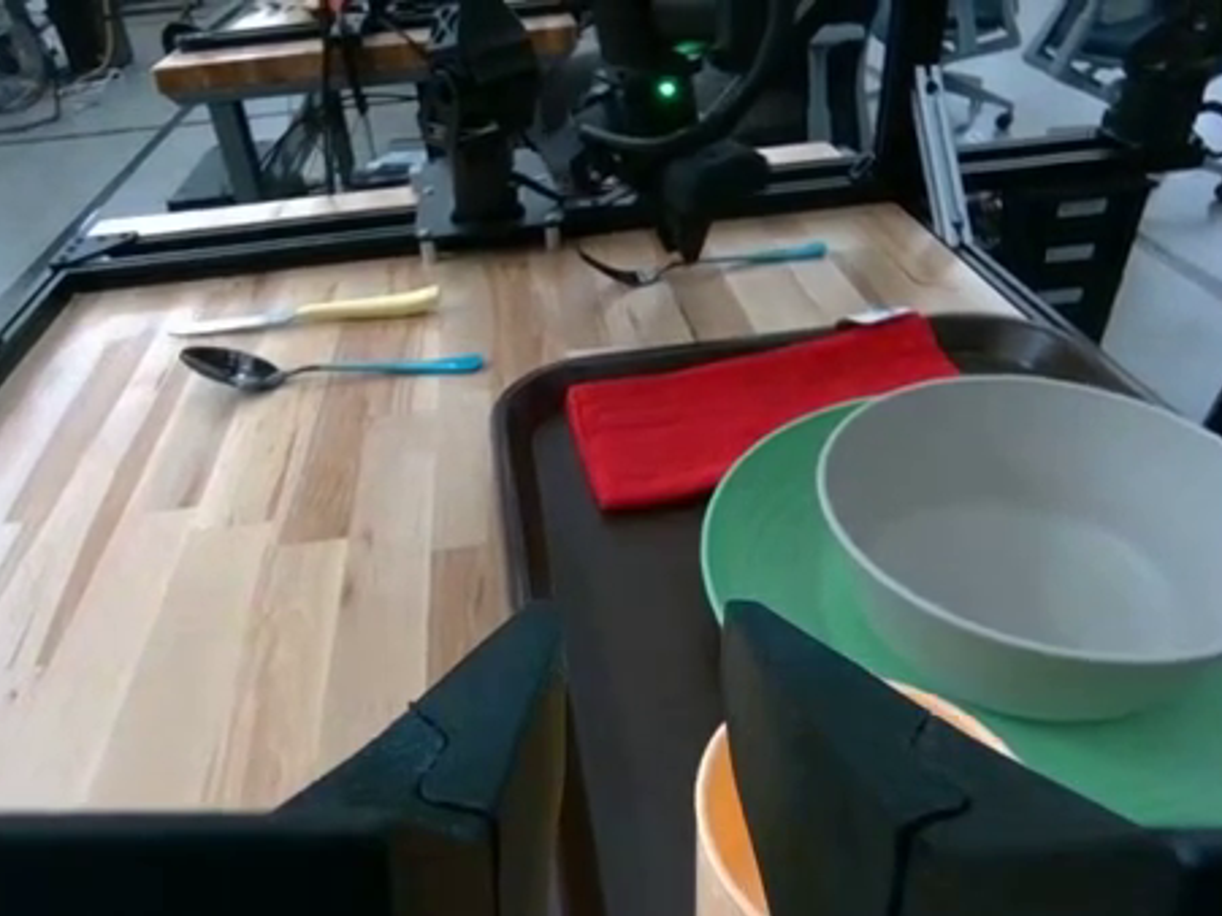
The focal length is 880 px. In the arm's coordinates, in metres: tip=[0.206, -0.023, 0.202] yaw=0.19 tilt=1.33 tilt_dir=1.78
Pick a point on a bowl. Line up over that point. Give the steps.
Bowl: pixel (1077, 543)
Going straight down, the gripper lands: below the image
Error right in the image ≈ 0.201 m
Error up in the image ≈ 0.235 m
Image right, in the arm's axes = (cos(yaw), sin(yaw)) = (cos(0.19), sin(0.19)) = (0.982, 0.189)
Image up, in the arm's axes = (-sin(yaw), cos(yaw)) = (-0.189, 0.982)
Move = error right · image right + error up · image up = 0.201 · (0.982, 0.189) + 0.235 · (-0.189, 0.982) = (0.153, 0.269) m
Target = tip + move = (0.206, -0.023) + (0.153, 0.269) = (0.359, 0.246) m
Distance to move = √(0.153² + 0.269²) = 0.309 m
Lined up before the move (within 0.02 m)? 0.309 ≥ 0.02, so no
